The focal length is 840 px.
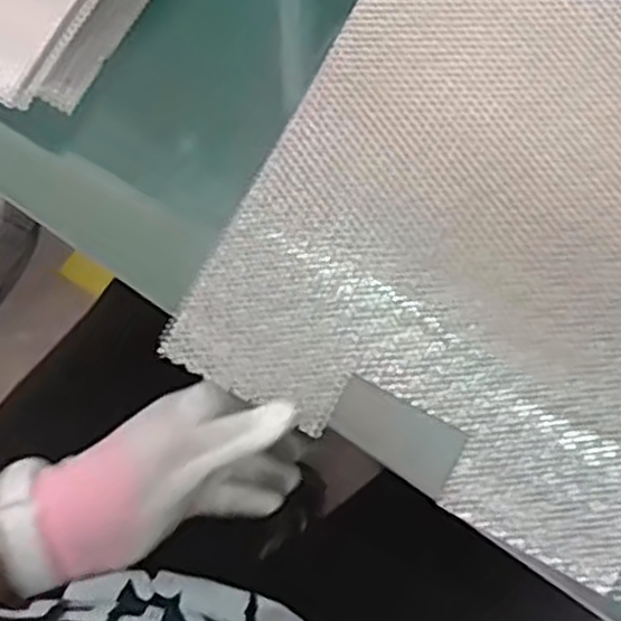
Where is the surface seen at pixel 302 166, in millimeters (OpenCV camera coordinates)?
(-4, -84, 480)

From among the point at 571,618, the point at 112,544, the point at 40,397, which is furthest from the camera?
the point at 40,397

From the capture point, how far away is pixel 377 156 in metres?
0.49

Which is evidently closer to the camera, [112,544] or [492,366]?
[112,544]

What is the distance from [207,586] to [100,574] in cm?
6.4

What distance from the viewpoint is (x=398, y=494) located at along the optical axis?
732 millimetres

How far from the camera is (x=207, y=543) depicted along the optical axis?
72.5cm

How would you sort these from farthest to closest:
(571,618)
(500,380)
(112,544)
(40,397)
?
1. (40,397)
2. (571,618)
3. (500,380)
4. (112,544)

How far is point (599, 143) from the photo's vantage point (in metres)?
0.49

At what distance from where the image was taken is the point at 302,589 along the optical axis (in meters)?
0.73

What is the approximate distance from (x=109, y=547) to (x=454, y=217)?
0.849 feet

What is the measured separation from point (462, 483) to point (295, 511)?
0.997ft

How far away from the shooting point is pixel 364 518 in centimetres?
73.7

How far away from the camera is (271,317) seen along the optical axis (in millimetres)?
473

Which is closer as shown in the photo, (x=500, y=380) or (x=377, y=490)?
(x=500, y=380)

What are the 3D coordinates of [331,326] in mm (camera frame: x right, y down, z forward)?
(12, 8, 472)

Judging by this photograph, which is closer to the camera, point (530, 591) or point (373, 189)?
point (373, 189)

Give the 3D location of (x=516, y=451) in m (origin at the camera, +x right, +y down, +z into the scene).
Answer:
(0.113, 0.076, 0.461)

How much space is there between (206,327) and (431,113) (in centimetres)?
18.3

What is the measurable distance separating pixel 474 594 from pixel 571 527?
0.866 feet

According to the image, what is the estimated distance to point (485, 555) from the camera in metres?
0.70

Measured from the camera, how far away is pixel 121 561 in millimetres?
427

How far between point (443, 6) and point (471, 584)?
0.46m
